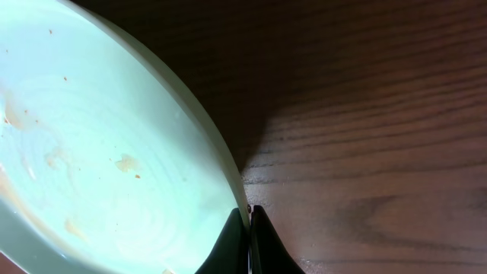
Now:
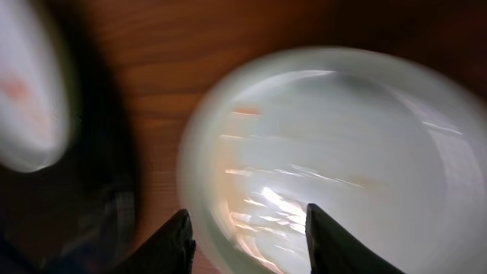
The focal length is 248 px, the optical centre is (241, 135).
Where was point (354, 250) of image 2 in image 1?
on the gripper
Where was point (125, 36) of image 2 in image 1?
out of view
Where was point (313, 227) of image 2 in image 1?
on the gripper
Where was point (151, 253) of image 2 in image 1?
on the gripper
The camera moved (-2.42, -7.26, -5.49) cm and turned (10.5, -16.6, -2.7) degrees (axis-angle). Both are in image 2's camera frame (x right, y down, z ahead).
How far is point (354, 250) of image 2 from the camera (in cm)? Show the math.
Match in image 1: it moves with the camera, so can't triangulate
Depth by eye ≈ 6.1 cm
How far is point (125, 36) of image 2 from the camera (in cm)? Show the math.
Match in image 1: out of view, so can't triangulate
Depth by eye ≈ 19.0 cm
